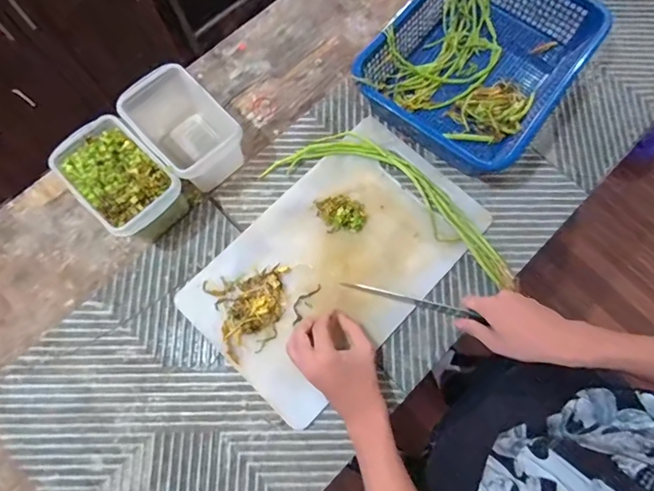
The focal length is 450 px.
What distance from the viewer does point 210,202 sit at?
0.68 m

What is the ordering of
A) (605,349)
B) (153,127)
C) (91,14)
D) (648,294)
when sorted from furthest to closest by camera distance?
(648,294) > (91,14) > (153,127) > (605,349)

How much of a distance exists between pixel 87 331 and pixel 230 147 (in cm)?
31.3

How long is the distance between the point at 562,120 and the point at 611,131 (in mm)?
77

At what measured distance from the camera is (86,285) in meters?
0.66

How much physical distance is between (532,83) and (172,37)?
1217 mm

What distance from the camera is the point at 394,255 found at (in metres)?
0.64

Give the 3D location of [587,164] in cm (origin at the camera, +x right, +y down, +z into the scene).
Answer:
(40.0, -12.4, 67.0)

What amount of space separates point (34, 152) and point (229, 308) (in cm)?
109.6

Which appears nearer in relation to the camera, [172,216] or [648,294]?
[172,216]

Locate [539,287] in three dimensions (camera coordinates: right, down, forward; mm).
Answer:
(766, 150, 1584)

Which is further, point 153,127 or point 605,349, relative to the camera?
point 153,127

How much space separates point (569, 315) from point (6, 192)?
187.2 cm

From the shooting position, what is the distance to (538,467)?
382 mm

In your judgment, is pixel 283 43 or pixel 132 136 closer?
pixel 132 136

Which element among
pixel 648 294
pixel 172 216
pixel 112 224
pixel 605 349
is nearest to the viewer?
pixel 605 349

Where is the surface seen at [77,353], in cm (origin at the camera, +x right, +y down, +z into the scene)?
(-32.9, 14.3, 62.7)

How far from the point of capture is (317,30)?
0.75 meters

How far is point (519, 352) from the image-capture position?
19.95 inches

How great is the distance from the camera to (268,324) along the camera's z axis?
61.3 cm

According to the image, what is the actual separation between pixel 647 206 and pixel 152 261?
1755 mm

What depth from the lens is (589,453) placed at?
333 millimetres

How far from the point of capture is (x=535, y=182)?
66.3 centimetres
